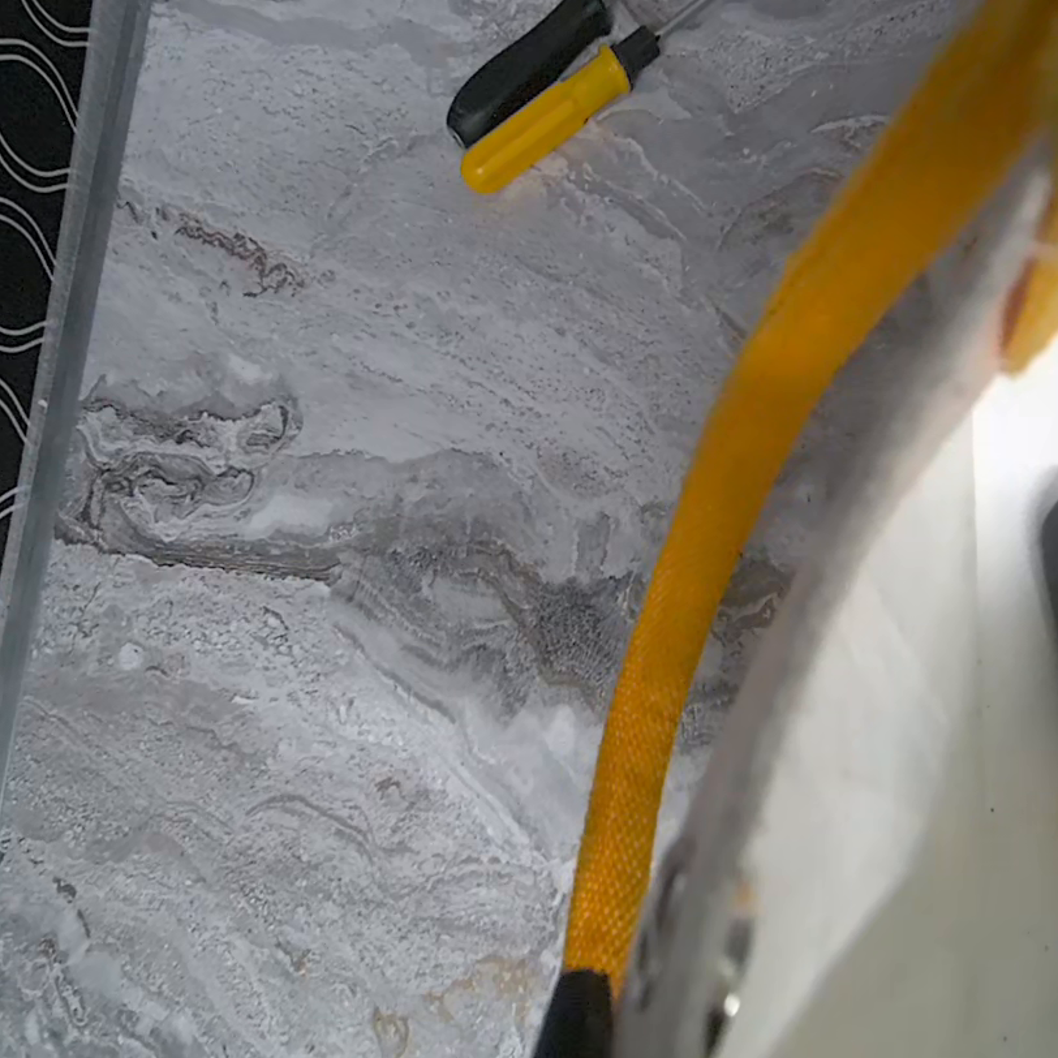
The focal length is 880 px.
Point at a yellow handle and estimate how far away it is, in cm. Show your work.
Location: (560, 108)
Edges: (466, 184), (621, 64)
Span in pixels = √((621 − 466)² + (184 − 64)²) = 196 px
Real span ≈ 7.5 cm
Distance from the camera = focal length × real span / span in pixels = 880 × 7.5 / 196 = 33.7 cm
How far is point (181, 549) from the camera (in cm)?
35.9
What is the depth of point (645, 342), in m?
0.331
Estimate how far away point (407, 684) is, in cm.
32.2
